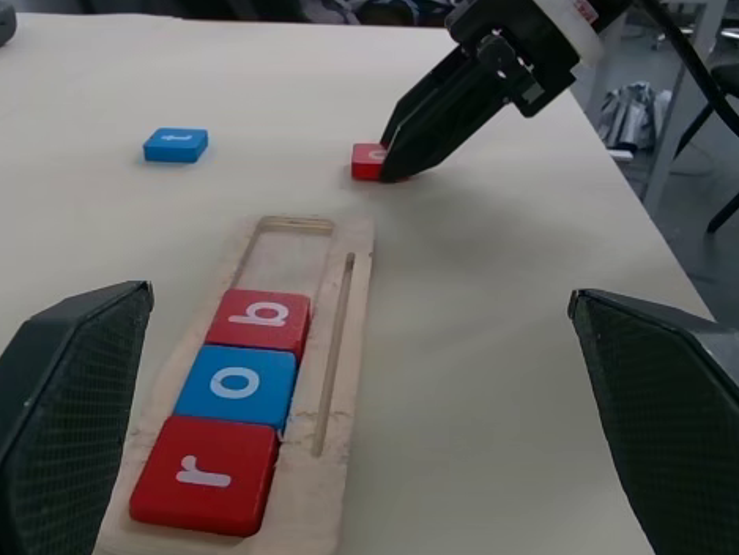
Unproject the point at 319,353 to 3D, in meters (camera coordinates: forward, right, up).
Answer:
(0.212, -0.017, -0.026)

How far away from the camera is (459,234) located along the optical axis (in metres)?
0.31

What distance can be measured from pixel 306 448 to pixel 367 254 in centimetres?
11.3

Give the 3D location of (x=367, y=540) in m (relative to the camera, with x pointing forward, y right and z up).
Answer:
(0.168, 0.000, -0.071)

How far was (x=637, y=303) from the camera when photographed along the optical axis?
94 mm

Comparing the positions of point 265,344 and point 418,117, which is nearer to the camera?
point 265,344

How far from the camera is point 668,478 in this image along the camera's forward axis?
0.260 ft

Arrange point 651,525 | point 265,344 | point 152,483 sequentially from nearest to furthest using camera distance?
point 651,525 < point 152,483 < point 265,344

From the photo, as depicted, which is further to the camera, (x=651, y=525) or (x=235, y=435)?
(x=235, y=435)

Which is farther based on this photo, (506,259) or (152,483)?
(506,259)

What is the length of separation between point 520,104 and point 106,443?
0.885 ft

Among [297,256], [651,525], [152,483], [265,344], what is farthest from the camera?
[297,256]

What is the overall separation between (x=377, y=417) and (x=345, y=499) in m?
0.03

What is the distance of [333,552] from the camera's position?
0.502 ft

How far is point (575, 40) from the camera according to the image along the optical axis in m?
0.27

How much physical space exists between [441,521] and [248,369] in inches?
2.87

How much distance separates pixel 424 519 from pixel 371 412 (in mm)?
44

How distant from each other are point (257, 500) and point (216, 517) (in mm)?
11

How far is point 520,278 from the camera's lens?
278 millimetres

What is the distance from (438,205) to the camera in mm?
333

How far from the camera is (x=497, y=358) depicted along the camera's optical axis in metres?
0.23

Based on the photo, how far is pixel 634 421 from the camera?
0.291 ft

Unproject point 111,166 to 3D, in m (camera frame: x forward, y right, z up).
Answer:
(0.357, -0.153, 0.066)
